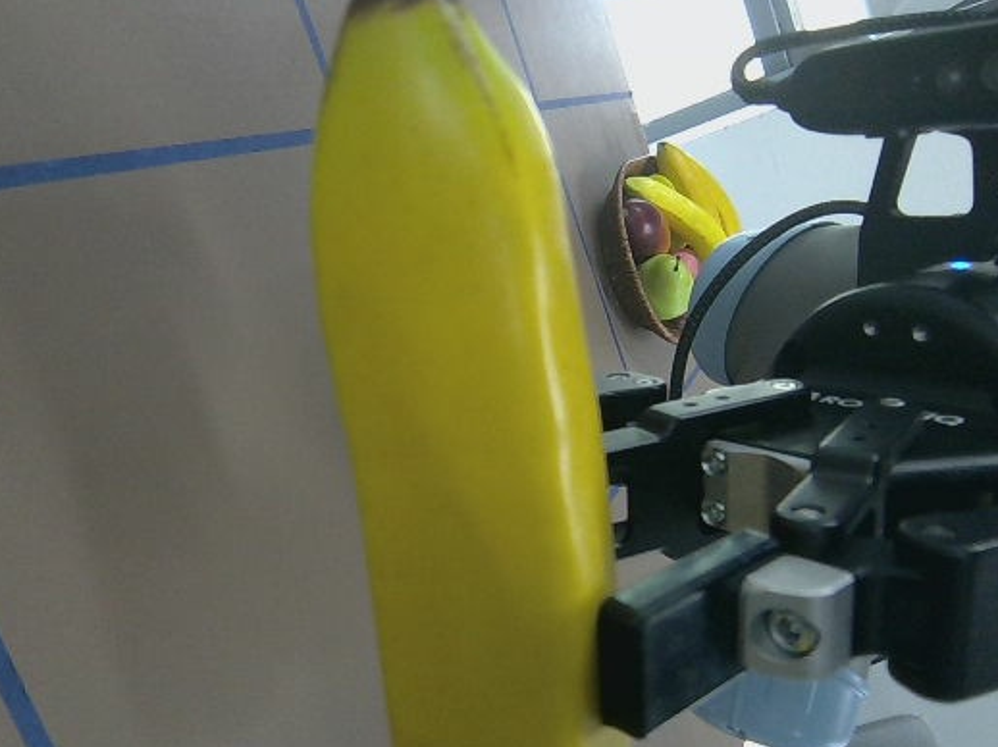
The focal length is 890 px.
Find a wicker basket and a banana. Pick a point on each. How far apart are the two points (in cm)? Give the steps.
Wicker basket: pixel (617, 260), depth ≈ 102.5 cm
Banana: pixel (446, 280), depth ≈ 11.9 cm
Difference in the image plane ≈ 27.8 cm
Depth difference = 102.5 − 11.9 = 90.6 cm
Total distance = √(difference in the image plane² + depth difference²) = √(27.8² + 90.6²) = 94.8 cm
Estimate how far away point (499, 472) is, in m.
0.124
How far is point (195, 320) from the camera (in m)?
0.479
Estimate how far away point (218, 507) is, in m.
0.466
